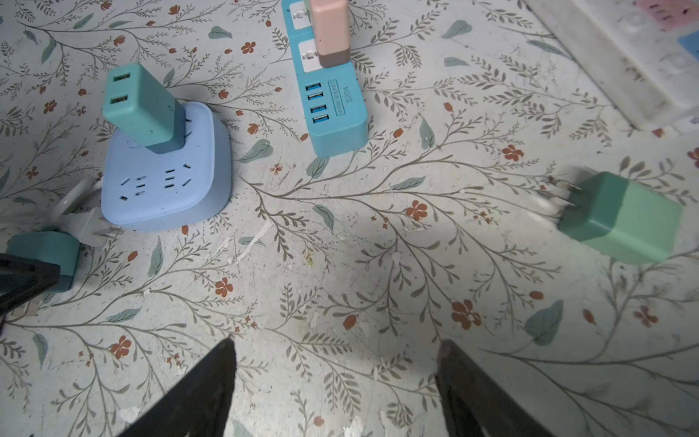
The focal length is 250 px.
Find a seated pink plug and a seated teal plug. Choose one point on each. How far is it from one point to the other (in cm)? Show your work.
Seated pink plug: at (330, 30), depth ≈ 17.9 cm
Seated teal plug: at (144, 106), depth ≈ 16.6 cm
Offset across the image ≈ 13.8 cm
Depth offset = 17.9 − 16.6 = 1.3 cm
Total distance = √(offset across the image² + depth offset²) = √(13.8² + 1.3²) = 13.9 cm
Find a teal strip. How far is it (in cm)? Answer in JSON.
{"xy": [339, 112], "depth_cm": 19.3}
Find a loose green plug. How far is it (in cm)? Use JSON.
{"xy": [623, 219], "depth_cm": 14.9}
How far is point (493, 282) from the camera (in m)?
0.172
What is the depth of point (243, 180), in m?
0.221
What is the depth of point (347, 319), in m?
0.177
